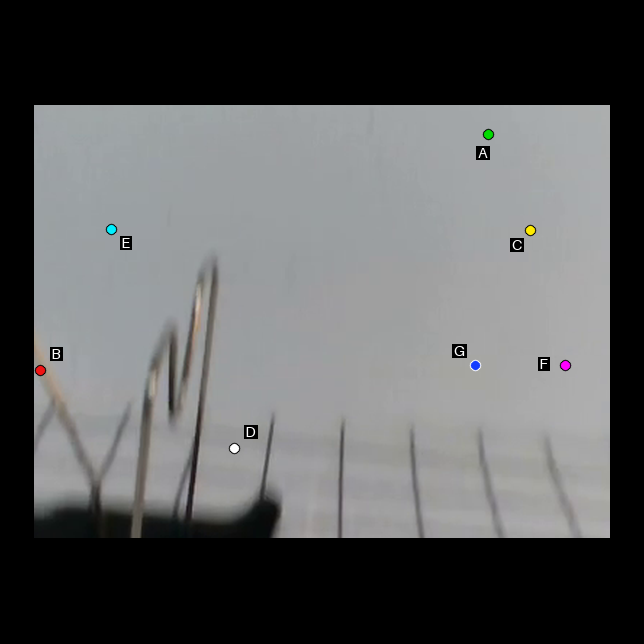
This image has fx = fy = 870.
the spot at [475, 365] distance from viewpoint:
611 millimetres
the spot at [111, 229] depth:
579 millimetres
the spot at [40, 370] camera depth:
616 millimetres
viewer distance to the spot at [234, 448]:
580 millimetres
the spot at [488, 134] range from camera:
551 millimetres
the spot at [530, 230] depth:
574 millimetres
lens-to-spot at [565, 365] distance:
611 millimetres
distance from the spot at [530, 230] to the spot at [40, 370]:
348 millimetres
